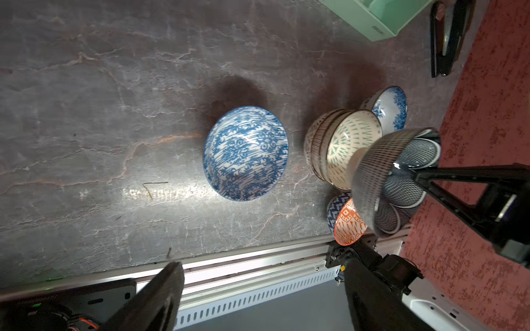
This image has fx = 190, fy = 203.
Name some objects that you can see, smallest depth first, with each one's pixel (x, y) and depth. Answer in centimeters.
1. blue and white bowl: [246, 152], 28.7 cm
2. beige patterned bowl: [360, 128], 30.6 cm
3. blue and white bowl: [334, 206], 37.9 cm
4. blue and white bowl: [389, 104], 37.9 cm

